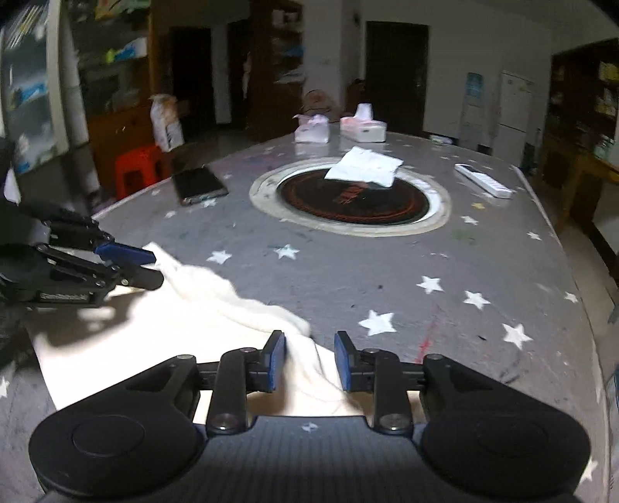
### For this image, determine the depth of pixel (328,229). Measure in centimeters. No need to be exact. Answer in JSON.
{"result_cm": 33}

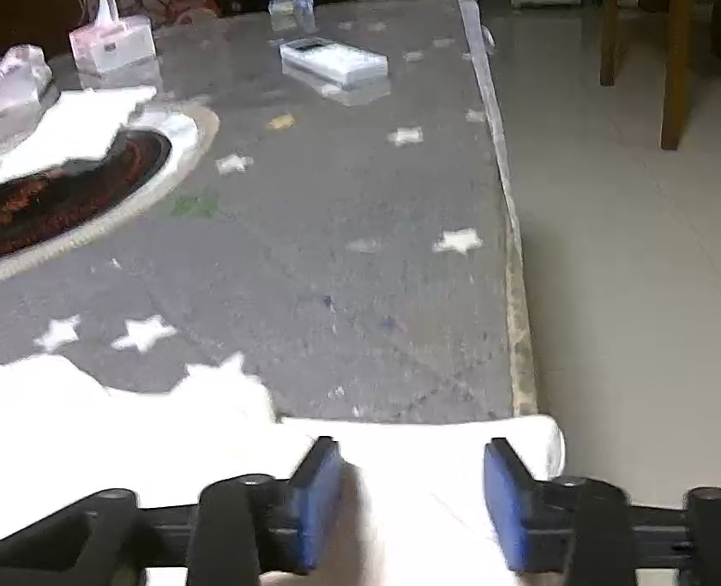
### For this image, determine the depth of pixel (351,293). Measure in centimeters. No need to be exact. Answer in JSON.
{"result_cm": 27}

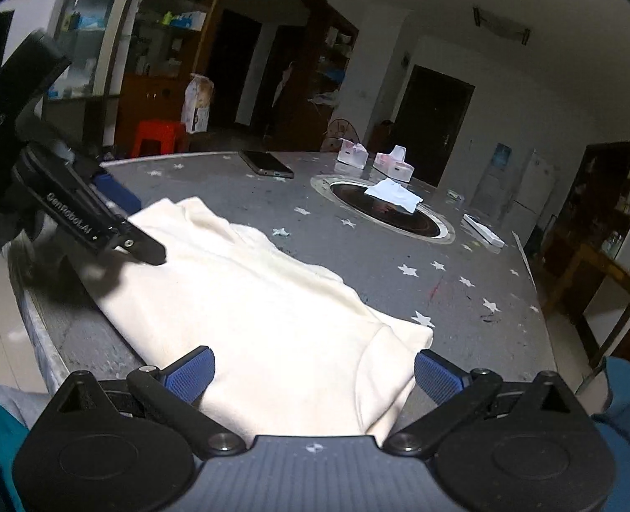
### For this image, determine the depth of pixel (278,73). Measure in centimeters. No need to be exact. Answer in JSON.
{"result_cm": 414}

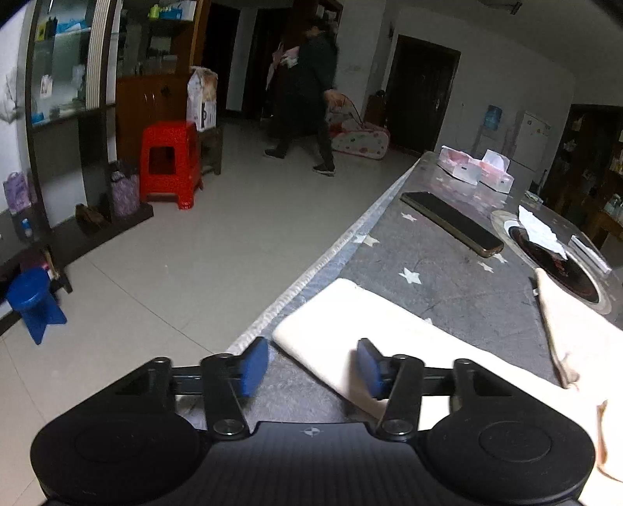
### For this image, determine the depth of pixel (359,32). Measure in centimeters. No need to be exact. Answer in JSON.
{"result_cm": 294}

